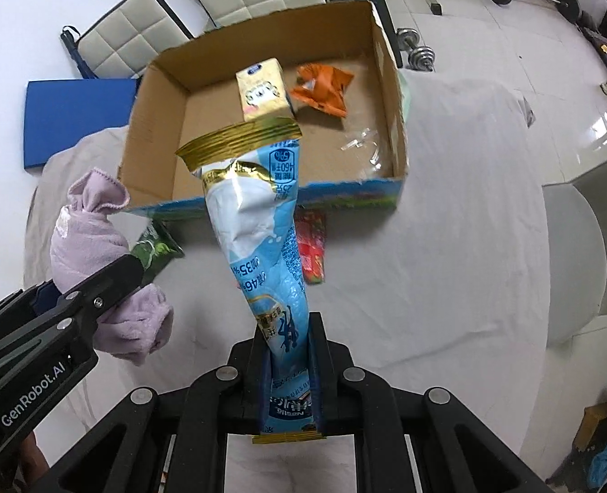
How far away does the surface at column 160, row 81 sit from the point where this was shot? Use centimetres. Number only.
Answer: 34.3
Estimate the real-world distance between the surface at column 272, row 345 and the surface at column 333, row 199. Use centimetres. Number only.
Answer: 21.7
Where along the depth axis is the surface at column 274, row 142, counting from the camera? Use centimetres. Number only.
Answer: 7.8
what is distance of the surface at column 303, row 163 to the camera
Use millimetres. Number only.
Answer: 347
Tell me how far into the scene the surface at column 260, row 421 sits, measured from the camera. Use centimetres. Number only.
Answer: 6.0
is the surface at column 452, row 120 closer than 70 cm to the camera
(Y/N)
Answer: Y
